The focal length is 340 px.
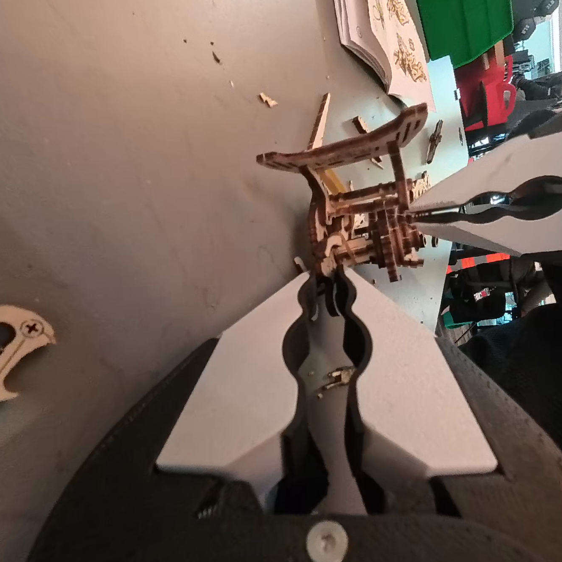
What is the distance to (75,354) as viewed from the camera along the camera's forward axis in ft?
0.277

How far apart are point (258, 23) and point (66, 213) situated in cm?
12.7

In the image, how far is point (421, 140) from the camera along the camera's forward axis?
378mm

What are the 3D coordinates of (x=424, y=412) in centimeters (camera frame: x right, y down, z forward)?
(3.1, 2.9, 6.7)

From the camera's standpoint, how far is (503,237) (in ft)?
0.546

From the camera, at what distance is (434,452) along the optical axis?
59 millimetres

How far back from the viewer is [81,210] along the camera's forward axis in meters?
0.091

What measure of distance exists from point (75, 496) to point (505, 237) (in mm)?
195

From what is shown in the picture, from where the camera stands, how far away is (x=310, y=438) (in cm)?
14.4

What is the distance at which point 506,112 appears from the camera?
6.124 feet

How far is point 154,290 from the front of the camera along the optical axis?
0.102 meters

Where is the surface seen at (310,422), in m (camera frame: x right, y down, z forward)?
(0.014, 0.065, 0.147)

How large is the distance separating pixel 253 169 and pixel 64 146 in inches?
2.63

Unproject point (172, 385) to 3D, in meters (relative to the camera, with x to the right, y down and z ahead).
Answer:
(-0.024, 0.025, 0.082)

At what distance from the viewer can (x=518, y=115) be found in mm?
1935

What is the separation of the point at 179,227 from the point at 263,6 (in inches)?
4.76
